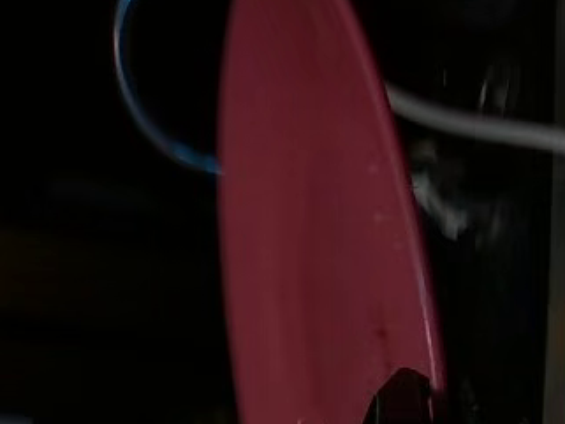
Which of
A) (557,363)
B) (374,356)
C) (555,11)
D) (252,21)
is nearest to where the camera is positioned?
(374,356)

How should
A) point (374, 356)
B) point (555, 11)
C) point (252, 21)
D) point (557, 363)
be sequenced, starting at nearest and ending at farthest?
1. point (374, 356)
2. point (252, 21)
3. point (557, 363)
4. point (555, 11)

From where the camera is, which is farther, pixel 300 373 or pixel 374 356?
pixel 300 373

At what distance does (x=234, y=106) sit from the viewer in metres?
0.23

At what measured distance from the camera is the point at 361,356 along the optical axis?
0.16 m

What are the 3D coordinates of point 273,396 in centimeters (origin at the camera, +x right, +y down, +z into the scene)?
(-0.3, 6.0, 22.8)

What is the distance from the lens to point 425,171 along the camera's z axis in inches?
19.01

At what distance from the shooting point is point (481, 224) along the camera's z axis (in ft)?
1.71

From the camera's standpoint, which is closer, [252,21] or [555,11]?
[252,21]

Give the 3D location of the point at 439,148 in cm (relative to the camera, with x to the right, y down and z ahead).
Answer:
(11.5, -4.7, 52.6)

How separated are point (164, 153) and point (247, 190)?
328mm

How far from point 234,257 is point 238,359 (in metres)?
0.04

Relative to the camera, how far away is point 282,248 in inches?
8.65

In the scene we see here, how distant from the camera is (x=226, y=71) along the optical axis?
23.4 cm

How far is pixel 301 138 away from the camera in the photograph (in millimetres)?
187

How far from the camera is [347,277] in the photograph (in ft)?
0.56

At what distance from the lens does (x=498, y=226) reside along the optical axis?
1.700ft

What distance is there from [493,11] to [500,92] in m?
0.08

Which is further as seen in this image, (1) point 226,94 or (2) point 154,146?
(2) point 154,146

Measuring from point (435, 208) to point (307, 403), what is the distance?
0.30 m

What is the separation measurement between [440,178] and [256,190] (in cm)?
28.4

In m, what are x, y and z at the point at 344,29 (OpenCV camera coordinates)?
(0.010, -0.030, 0.121)

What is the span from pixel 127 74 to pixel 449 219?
0.25m
